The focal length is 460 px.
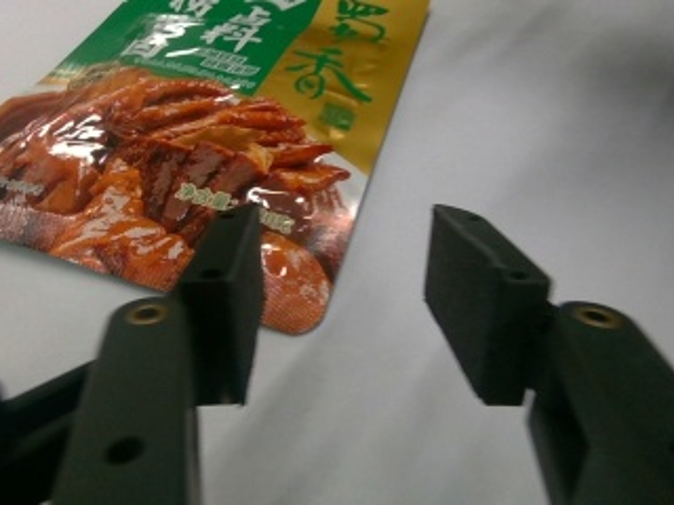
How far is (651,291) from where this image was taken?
0.161m

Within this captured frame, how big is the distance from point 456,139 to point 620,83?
10.5 cm

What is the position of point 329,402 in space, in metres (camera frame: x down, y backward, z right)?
(0.043, -0.131, -0.002)

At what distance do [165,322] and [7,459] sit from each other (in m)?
0.027

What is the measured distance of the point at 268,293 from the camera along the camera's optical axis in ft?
0.476

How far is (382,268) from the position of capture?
0.160 metres

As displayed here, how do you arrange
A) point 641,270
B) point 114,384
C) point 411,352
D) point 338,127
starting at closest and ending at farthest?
point 114,384 < point 411,352 < point 641,270 < point 338,127

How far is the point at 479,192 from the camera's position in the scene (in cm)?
18.5

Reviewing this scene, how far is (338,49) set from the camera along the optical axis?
230 mm

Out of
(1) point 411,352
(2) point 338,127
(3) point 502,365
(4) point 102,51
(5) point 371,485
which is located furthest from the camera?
(4) point 102,51

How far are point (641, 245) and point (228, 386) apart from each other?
163 mm

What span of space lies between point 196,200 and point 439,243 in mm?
93

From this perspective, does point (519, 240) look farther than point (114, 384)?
Yes

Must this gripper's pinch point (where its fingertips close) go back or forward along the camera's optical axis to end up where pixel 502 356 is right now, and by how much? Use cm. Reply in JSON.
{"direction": "back", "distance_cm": 3.1}

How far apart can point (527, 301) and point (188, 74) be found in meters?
0.183

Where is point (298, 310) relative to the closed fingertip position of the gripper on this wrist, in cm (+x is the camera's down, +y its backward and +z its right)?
(1.2, -3.1, -1.7)

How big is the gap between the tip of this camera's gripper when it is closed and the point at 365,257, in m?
0.050

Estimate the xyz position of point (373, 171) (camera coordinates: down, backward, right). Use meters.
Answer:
(-0.033, -0.188, 0.015)

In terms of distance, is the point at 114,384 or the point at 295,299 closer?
the point at 114,384

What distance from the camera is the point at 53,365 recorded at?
5.14 inches

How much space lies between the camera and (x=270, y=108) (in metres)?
0.193

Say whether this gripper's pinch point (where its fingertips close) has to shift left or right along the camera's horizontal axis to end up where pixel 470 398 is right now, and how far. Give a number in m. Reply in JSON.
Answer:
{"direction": "right", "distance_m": 0.034}

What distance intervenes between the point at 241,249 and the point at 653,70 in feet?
0.861

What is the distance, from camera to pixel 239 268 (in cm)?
8.2

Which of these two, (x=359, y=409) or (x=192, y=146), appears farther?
(x=192, y=146)

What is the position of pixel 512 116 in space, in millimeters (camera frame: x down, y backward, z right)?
(-63, -216, 81)

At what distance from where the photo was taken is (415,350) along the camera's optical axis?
5.61 inches
